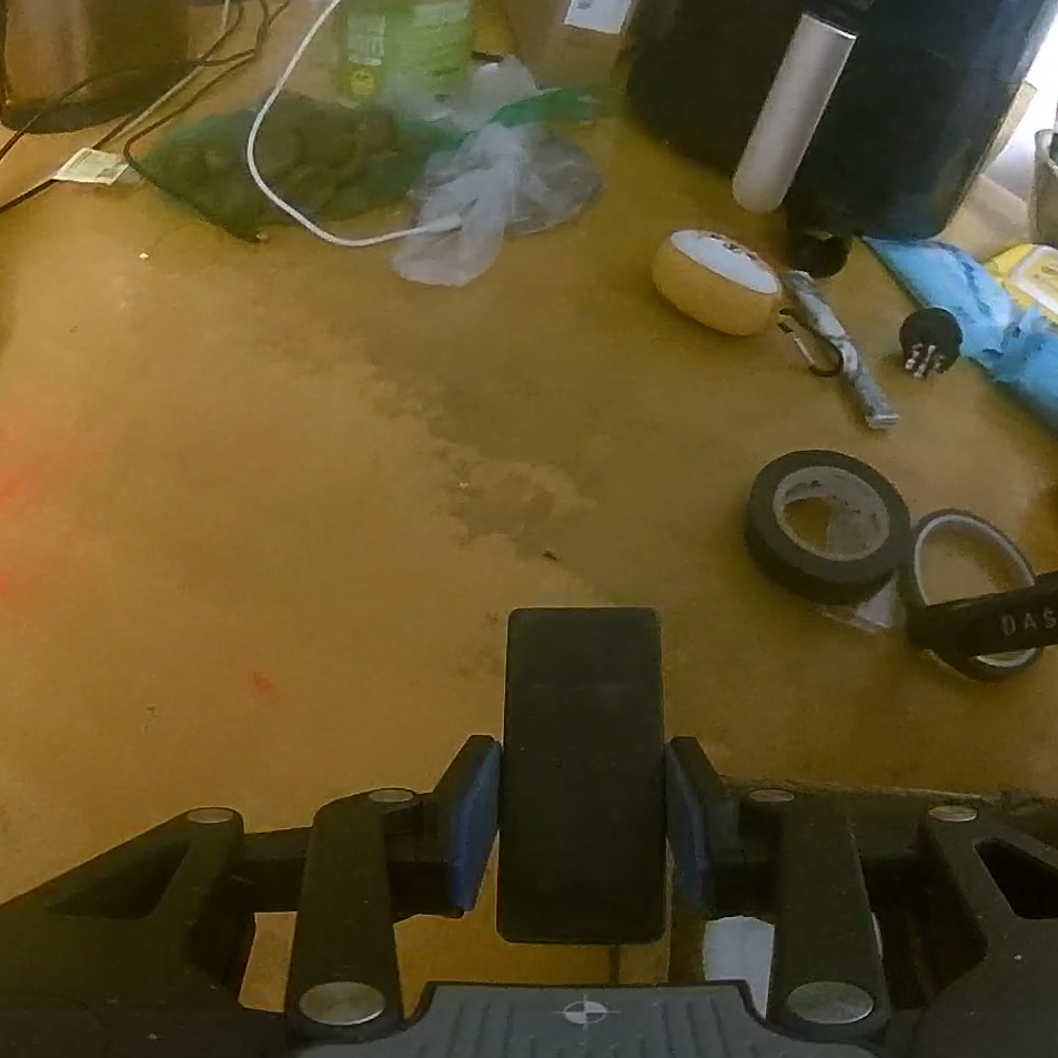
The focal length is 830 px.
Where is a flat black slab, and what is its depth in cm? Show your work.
Pixel: (583, 774)
Edges: (582, 608), (582, 945)
Size in pixels = 945 − 608 = 337 px
Physical size ≈ 6.2 cm
Depth = focal length × physical size / size in pixels = 830 × 6.2 / 337 = 15.3 cm
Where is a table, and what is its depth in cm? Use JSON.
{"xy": [237, 452], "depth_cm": 32.2}
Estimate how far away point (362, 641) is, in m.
0.293
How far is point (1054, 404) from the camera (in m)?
0.440
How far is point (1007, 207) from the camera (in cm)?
63.2
